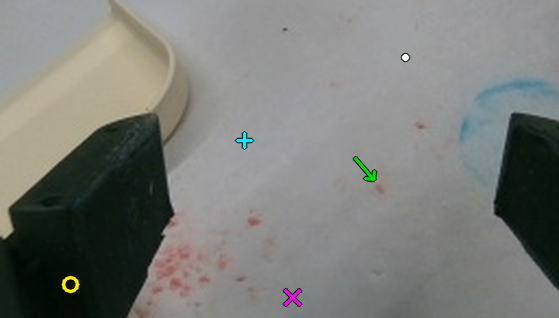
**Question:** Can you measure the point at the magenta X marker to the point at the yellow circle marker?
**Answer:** Roughly 0.086 meters.

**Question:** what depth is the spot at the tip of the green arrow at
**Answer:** It's 0.164 meters away.

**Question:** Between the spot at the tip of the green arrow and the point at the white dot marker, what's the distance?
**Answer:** Looks like 0.058 meters.

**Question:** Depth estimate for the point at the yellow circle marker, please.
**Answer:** Roughly 0.076 meters.

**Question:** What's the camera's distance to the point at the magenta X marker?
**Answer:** Roughly 0.149 meters.

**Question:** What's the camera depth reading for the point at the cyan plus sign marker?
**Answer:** Around 0.191 meters.

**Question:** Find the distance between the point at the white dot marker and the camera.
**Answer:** About 0.190 meters.

